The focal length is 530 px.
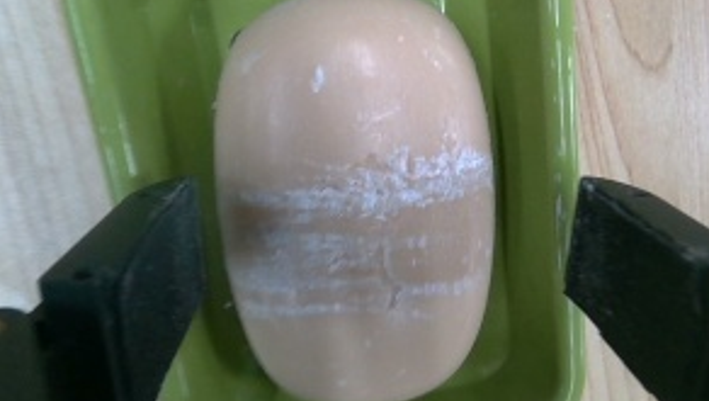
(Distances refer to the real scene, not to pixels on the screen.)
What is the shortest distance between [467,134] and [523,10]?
0.092 feet

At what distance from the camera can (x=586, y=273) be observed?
8.8cm

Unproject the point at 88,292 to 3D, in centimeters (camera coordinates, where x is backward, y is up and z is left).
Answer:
(-6.1, -1.1, 3.1)

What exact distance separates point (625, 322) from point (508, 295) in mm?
48

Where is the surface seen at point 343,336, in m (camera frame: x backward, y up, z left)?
(-0.106, -0.027, 0.002)

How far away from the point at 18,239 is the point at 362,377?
9.2cm

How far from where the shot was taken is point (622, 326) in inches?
3.18

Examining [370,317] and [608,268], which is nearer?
[608,268]

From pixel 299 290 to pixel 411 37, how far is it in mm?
53

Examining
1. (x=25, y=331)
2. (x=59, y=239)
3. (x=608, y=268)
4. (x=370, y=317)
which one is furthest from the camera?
(x=59, y=239)

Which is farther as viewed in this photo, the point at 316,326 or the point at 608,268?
the point at 316,326

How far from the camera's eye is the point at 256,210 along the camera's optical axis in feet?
0.304

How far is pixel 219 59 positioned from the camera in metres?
0.126

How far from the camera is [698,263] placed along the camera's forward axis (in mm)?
67

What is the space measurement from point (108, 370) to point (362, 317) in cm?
5.2

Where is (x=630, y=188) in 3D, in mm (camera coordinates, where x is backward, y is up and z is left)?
(-87, 2, -46)

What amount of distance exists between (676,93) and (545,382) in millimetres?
86

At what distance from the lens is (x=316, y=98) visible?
0.313ft

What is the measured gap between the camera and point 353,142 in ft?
0.316

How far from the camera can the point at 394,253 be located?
4.02 inches

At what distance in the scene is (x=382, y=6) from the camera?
9.2cm

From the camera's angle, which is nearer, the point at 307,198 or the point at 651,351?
the point at 651,351

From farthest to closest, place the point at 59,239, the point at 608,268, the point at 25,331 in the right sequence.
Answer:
1. the point at 59,239
2. the point at 608,268
3. the point at 25,331
